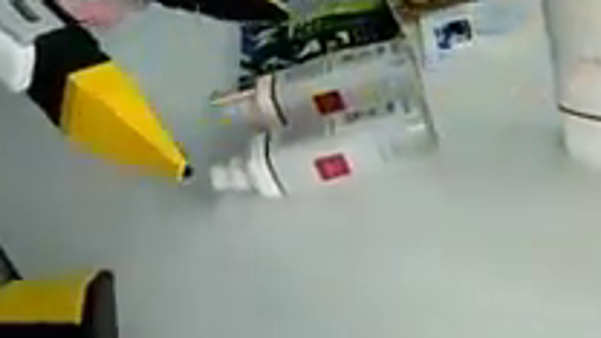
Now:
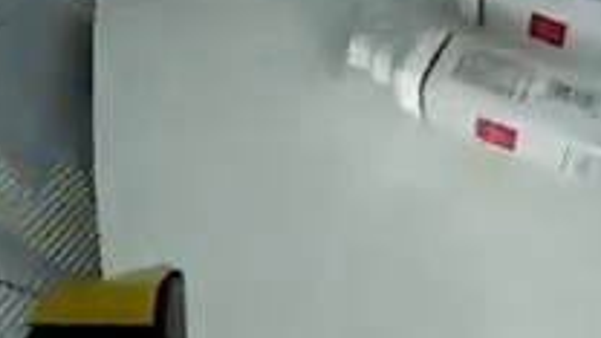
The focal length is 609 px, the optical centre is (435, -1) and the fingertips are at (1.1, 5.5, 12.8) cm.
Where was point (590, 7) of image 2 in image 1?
[346, 71]
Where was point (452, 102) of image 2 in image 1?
[292, 161]
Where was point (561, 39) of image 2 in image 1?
[340, 102]
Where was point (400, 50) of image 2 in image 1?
[242, 155]
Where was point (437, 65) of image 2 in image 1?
[270, 144]
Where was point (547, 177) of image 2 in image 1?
[381, 176]
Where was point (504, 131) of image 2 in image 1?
[335, 160]
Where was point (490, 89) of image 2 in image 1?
[311, 138]
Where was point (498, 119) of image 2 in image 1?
[326, 154]
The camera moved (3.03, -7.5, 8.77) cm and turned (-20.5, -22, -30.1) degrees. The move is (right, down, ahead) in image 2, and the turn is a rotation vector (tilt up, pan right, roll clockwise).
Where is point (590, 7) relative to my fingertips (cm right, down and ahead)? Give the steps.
Same point in image 1: (346, 71)
Lens distortion: small
Without the rotation = (346, 71) rotated by (20.5, 22, 30.1) degrees = (609, -137)
Disparity in y = -137 - 7 = -144 px
Pixels from centre = -137 - (-1) = -136 px
Depth = (focal length * move down - pixels from centre * move ahead) / disparity = (609 * (-7.5) - (-136) * 8.77) / (-144) = (-4567.5 - (-1192.72)) / (-144) = -3374.78 / (-144) = 23.4 cm
Right of the camera = (x - centre x) * depth / focal length = (590 - 435) * 23.4 / 609 = 6.0 cm
Down from the camera = (y - centre y) * depth / focal length = (7 - (-1)) * 23.4 / 609 = 0.3 cm
Offset = (right, down, depth) - fingertips = (6.0, 0.3, 23.4) - (1.1, 5.5, 12.8) = (4.9, -5.2, 10.6) cm
Is that point where the fingertips would close? no
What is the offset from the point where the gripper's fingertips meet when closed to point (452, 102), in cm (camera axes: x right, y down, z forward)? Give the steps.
Same point in image 1: (292, 161)
Lens distortion: small
Without the rotation = (292, 161) rotated by (20.5, 22, 30.1) degrees = (518, -84)
Disparity in y = -84 - 102 = -186 px
Pixels from centre = -84 - (-1) = -83 px
Depth = (focal length * move down - pixels from centre * move ahead) / disparity = (609 * (-7.5) - (-83) * 8.77) / (-186) = (-4567.5 - (-727.91)) / (-186) = -3839.59 / (-186) = 20.6 cm
Right of the camera = (x - centre x) * depth / focal length = (452 - 435) * 20.6 / 609 = 0.6 cm
Down from the camera = (y - centre y) * depth / focal length = (102 - (-1)) * 20.6 / 609 = 3.5 cm
Offset = (right, down, depth) - fingertips = (0.6, 3.5, 20.6) - (1.1, 5.5, 12.8) = (-0.5, -2.0, 7.8) cm
Is that point where the fingertips would close? no
